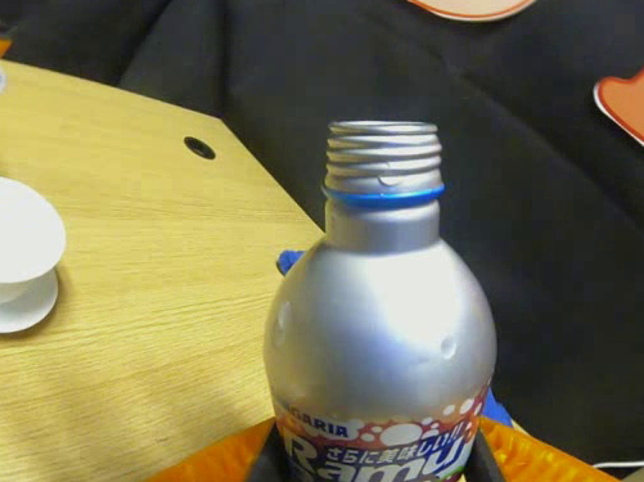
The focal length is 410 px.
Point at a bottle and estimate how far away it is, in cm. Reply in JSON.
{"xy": [382, 343], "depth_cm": 8.2}
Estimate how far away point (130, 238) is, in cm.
32.4
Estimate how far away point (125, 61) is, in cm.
59.3
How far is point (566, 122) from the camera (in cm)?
38.7
